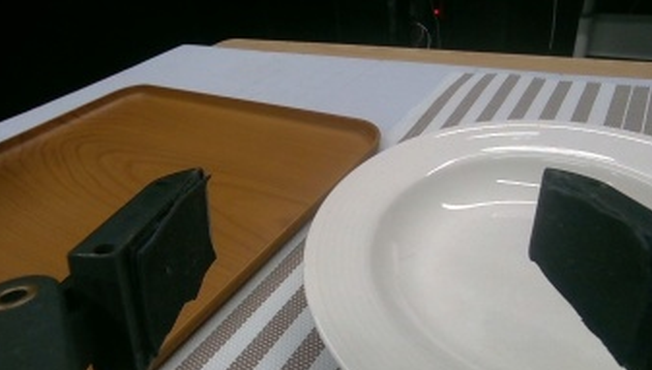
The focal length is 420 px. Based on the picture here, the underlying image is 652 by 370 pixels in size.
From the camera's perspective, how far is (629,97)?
0.336 meters

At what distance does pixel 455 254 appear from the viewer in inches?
8.68

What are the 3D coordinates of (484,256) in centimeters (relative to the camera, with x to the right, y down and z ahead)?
(8.2, 3.7, 21.6)

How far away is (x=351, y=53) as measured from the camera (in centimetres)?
56.7

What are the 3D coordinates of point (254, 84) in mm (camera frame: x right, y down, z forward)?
(-86, -121, 507)

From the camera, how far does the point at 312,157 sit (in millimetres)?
335

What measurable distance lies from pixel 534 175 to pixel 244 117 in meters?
0.280

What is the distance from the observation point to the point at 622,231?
72 millimetres

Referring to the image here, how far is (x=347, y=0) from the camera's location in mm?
1524

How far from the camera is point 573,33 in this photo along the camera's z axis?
1.461 m

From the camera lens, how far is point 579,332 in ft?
0.559

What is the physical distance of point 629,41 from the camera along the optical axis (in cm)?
134.6

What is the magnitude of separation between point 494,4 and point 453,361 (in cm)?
175.6

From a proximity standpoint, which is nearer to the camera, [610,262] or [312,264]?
[610,262]

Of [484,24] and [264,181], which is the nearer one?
[264,181]

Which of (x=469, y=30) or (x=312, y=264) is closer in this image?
(x=312, y=264)

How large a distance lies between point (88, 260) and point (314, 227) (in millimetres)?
152

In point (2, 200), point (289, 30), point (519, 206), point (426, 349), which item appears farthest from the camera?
point (289, 30)

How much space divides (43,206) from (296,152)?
0.679 ft

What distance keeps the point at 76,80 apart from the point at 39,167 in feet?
2.003

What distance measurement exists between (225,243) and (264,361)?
3.53 inches

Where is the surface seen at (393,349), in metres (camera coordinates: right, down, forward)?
(0.025, 0.061, 0.156)

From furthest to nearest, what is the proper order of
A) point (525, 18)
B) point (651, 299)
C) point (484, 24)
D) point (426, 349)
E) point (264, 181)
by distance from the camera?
point (484, 24) > point (525, 18) > point (264, 181) > point (426, 349) > point (651, 299)
